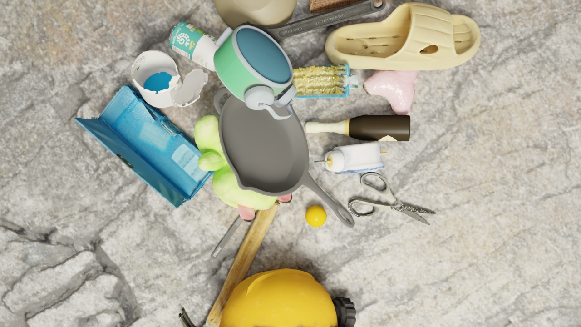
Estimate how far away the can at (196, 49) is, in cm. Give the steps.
Edges: (178, 23), (215, 71)
True size parallel to the image plane ≈ 10.7 cm
Size in pixels = √((215 − 178)² + (71 − 23)²) = 61 px
Focal length ≈ 420 px
Depth = focal length × true size ÷ size in pixels = 420 × 10.7 ÷ 61 = 73.7 cm
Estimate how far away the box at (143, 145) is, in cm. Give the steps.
Edges: (106, 106), (200, 188)
True size parallel to the image plane ≈ 22.1 cm
Size in pixels = √((200 − 106)² + (188 − 106)²) = 125 px
Depth = focal length × true size ÷ size in pixels = 420 × 22.1 ÷ 125 = 74.3 cm
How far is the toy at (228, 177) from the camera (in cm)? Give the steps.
Edges: (197, 120), (266, 209)
True size parallel to the image plane ≈ 19.9 cm
Size in pixels = √((266 − 197)² + (209 − 120)²) = 113 px
Depth = focal length × true size ÷ size in pixels = 420 × 19.9 ÷ 113 = 74.0 cm
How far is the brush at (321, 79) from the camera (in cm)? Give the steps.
Edges: (293, 83), (358, 79)
True size parallel to the image plane ≈ 11.4 cm
Size in pixels = √((358 − 293)² + (83 − 79)²) = 65 px
Depth = focal length × true size ÷ size in pixels = 420 × 11.4 ÷ 65 = 73.7 cm
